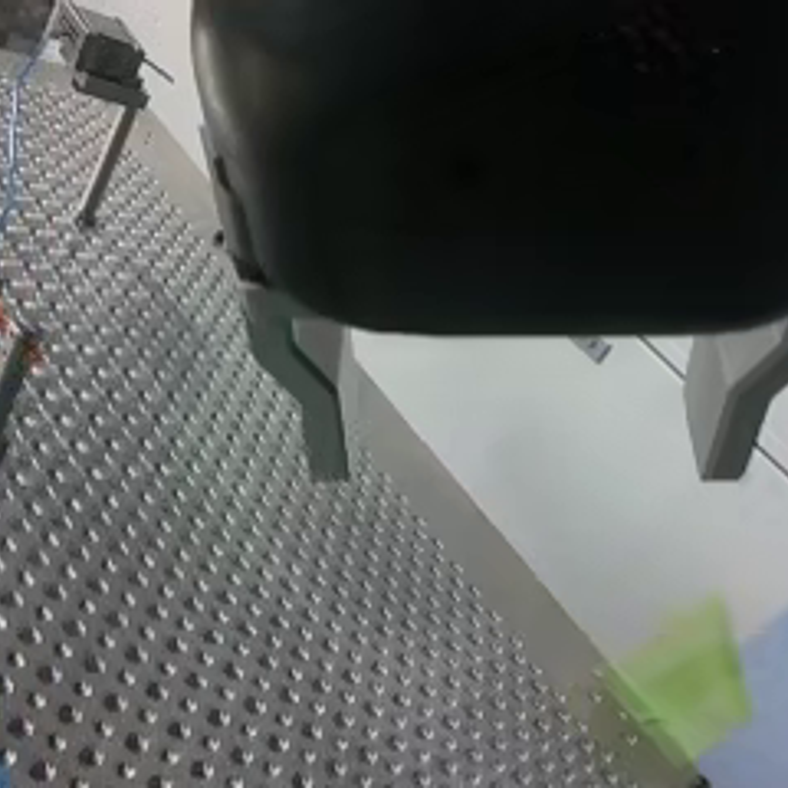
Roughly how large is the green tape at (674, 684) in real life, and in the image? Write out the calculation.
Actual span ≈ 7.3 cm
Edge pixels: (640, 723), (737, 649)
Span in pixels = sqrt((737 - 640)^2 + (723 - 649)^2) = 122 px
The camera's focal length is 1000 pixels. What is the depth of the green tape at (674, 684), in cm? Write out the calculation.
Distance from the camera = focal length * actual span / span in pixels = 1000 * 7.3 / 122 = 59.8 cm
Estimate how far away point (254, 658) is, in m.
0.47
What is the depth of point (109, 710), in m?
0.41
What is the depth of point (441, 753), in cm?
48.7
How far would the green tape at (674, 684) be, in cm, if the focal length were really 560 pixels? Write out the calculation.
Distance from the camera = focal length * actual span / span in pixels = 560 * 7.3 / 122 = 33.5 cm
